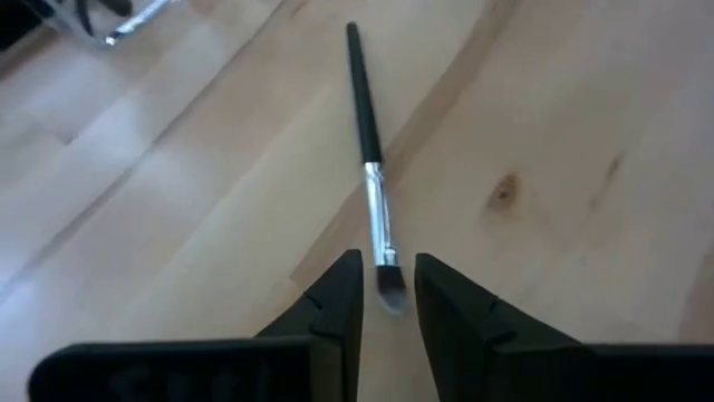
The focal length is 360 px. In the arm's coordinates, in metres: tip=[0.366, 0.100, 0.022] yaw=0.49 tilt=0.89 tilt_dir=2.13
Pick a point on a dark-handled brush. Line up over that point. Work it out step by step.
Dark-handled brush: at (391, 279)
Where the gripper would land: (394, 280)
Offset right in the picture ≈ -0.001 m
Offset up in the picture ≈ 0.000 m
Picture right, in the arm's axes = (cos(yaw), sin(yaw)) = (cos(0.49), sin(0.49)) = (0.882, 0.471)
Picture up, in the arm's axes = (-sin(yaw), cos(yaw)) = (-0.471, 0.882)
Move = offset right × picture right + offset up × picture up = -0.001 × (0.882, 0.471) + 0.000 × (-0.471, 0.882) = (-0.001, 0.000) m
New position = tip + move = (0.366, 0.100) + (-0.001, 0.000) = (0.365, 0.100) m
Length of the move = √((-0.001)² + 0.000²) = 0.001 m
Lined up before moving (within 0.02 m)? 0.001 < 0.02, so yes
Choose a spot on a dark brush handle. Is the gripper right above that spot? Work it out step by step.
Dark brush handle: at (360, 83)
Where the gripper would land: (394, 280)
Offset right in the picture ≈ -0.009 m
Offset up in the picture ≈ 0.087 m
Picture right, in the arm's axes = (cos(yaw), sin(yaw)) = (cos(0.49), sin(0.49)) = (0.882, 0.471)
Picture up, in the arm's axes = (-sin(yaw), cos(yaw)) = (-0.471, 0.882)
Move = offset right × picture right + offset up × picture up = -0.009 × (0.882, 0.471) + 0.087 × (-0.471, 0.882) = (-0.049, 0.072) m
New position = tip + move = (0.366, 0.100) + (-0.049, 0.072) = (0.317, 0.172) m
Length of the move = √((-0.049)² + 0.072²) = 0.087 m
Lined up (within 0.02 m)? 0.087 ≥ 0.02, so no
